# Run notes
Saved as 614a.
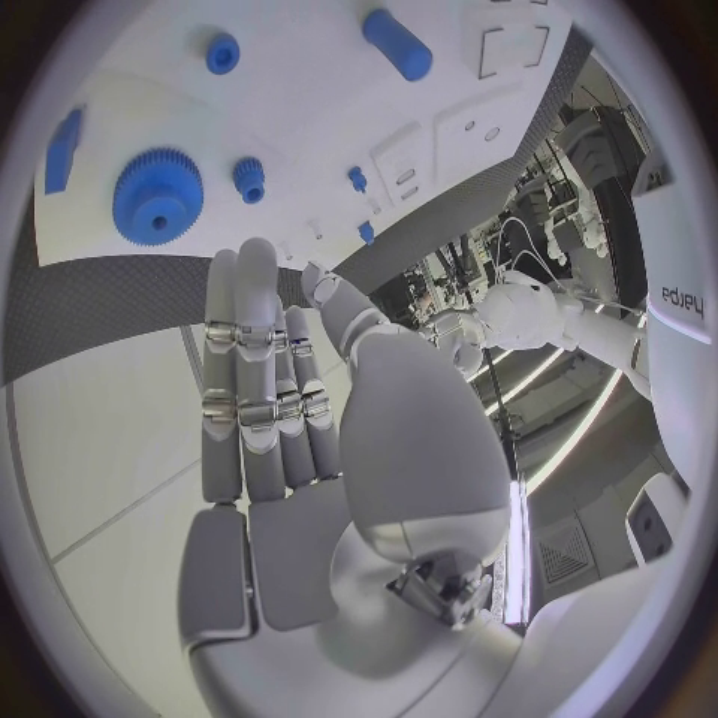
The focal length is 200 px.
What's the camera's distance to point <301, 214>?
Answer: The camera is separated from point <301, 214> by 7.6 inches.
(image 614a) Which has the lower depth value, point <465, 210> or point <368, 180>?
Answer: Measured from the camera, the closer of point <465, 210> and point <368, 180> is point <368, 180>.
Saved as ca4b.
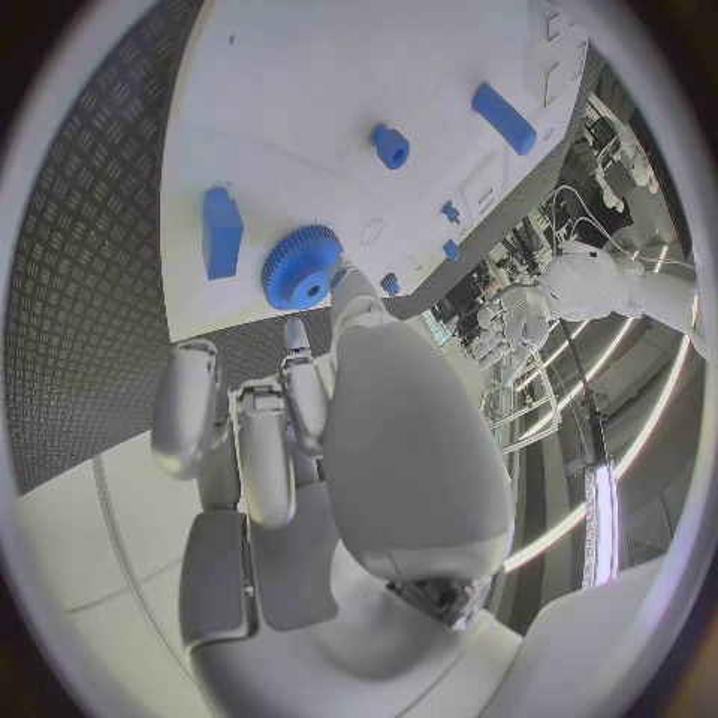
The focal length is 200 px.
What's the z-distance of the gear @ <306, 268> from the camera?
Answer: In this image, the depth of the gear @ <306, 268> is roughly 4.5 inches.
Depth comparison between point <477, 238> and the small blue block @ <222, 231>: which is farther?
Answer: When point <477, 238> and the small blue block @ <222, 231> are compared by camera distance, the farther is point <477, 238>.
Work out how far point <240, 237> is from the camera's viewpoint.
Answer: Along the camera's viewing axis, point <240, 237> is 2.4 inches out.
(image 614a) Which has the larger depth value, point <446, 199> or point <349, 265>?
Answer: Ranking point <446, 199> and point <349, 265> by depth, the farther comes out as point <349, 265>.
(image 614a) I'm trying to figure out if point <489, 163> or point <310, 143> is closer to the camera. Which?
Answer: Of point <489, 163> and point <310, 143>, the one in front from the camera's view is point <310, 143>.
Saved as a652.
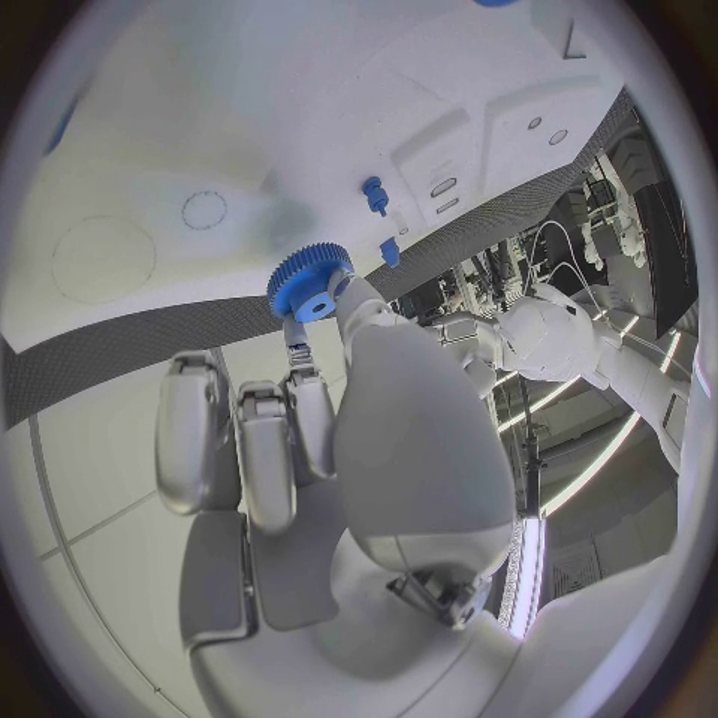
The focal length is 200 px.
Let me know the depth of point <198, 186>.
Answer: Point <198, 186> appears at a camera distance of 2.4 inches.
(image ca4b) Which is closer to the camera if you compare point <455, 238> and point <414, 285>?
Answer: Comparing how far point <455, 238> and point <414, 285> are from the camera, the nearer is point <455, 238>.
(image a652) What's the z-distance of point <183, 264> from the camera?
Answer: Point <183, 264> has a depth from the camera of 3.8 inches.
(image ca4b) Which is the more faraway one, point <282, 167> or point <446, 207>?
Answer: Of the two, point <282, 167> and point <446, 207>, the farther is point <446, 207>.
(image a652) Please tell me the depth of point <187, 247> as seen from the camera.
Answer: The camera is separated from point <187, 247> by 3.5 inches.
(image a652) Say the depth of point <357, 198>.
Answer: The camera is separated from point <357, 198> by 5.1 inches.
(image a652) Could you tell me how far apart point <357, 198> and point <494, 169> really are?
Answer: Taking depth into account, point <357, 198> and point <494, 169> are 5.2 inches apart.
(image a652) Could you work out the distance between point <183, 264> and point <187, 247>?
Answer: A straight line from point <183, 264> to point <187, 247> would be 0.6 inches long.
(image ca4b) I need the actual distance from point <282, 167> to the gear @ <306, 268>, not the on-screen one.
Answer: distance from point <282, 167> to the gear @ <306, 268> is roughly 2.0 inches
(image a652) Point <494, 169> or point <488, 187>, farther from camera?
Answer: Checking point <494, 169> against point <488, 187>, the farther from the camera turns out to be point <488, 187>.
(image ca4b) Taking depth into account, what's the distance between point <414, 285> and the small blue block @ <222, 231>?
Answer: A straight line from point <414, 285> to the small blue block @ <222, 231> would be 14.3 inches long.
